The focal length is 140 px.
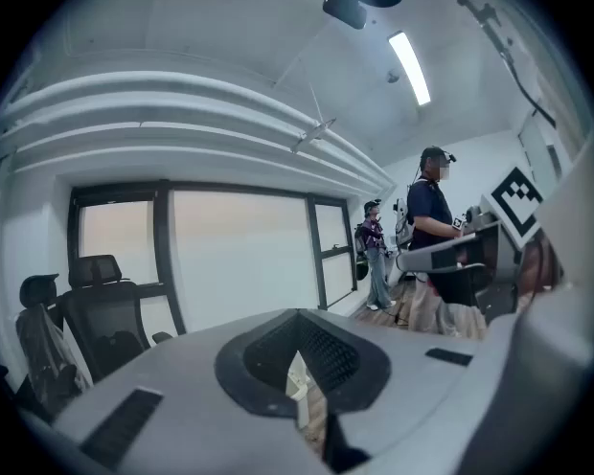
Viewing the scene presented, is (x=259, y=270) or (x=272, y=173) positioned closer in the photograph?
(x=272, y=173)

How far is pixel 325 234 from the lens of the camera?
220.7 centimetres

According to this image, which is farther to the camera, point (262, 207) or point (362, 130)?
point (362, 130)

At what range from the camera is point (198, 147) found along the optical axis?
92.2cm

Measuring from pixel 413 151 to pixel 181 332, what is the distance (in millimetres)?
4496

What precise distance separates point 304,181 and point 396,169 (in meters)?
2.45

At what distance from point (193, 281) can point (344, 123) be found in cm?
339.7

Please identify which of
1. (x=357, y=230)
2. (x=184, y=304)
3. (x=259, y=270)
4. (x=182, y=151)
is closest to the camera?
(x=182, y=151)

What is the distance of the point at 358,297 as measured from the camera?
2.22 meters

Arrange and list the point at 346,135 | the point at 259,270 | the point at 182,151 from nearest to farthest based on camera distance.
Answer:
the point at 182,151, the point at 259,270, the point at 346,135

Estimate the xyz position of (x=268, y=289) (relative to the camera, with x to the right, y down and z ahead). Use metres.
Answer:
(-0.312, 0.581, 1.537)

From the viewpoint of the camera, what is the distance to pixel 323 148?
1329 mm

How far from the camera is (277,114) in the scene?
0.81m

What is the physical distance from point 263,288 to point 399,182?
3.28m

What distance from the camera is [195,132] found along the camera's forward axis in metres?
0.81

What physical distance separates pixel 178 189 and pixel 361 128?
11.020 ft

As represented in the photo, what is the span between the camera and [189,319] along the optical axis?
1.02 meters

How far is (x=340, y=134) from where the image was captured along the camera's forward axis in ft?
7.32

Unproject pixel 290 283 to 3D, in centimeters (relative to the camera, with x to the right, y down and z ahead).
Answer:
(-7.5, 57.3, 173.1)

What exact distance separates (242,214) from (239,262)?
19.71 inches

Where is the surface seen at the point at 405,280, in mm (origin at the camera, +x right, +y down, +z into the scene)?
(2312, 913, 2606)

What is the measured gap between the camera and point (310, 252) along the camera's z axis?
6.556 feet

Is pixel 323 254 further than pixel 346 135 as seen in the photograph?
No
